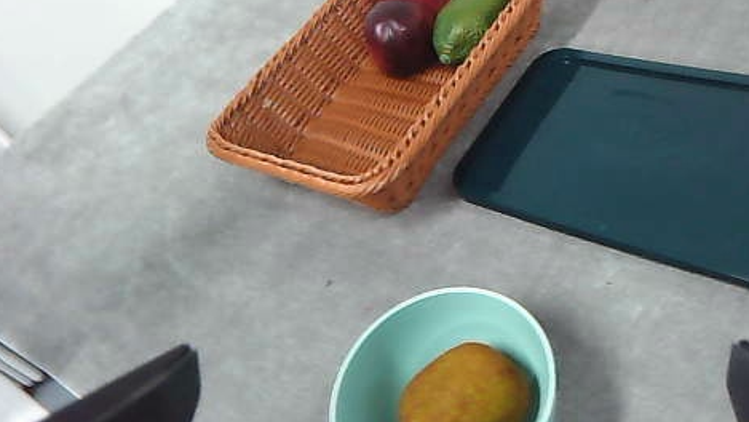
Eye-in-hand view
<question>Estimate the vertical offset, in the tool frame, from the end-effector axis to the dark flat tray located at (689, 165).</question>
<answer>Move the gripper 83 mm down.</answer>
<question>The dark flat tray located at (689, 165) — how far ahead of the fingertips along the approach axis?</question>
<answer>Still 345 mm.</answer>
